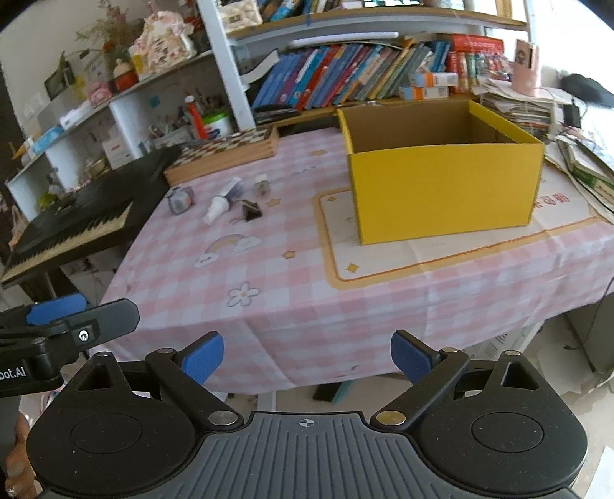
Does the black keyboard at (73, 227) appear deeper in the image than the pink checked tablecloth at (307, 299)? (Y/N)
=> Y
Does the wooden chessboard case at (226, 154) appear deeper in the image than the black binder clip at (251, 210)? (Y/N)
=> Y
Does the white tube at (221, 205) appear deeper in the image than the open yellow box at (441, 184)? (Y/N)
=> Y
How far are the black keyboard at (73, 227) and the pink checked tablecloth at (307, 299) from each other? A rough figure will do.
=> 78 cm
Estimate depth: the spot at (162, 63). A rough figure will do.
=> 53 cm
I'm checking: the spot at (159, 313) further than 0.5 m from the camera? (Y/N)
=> N
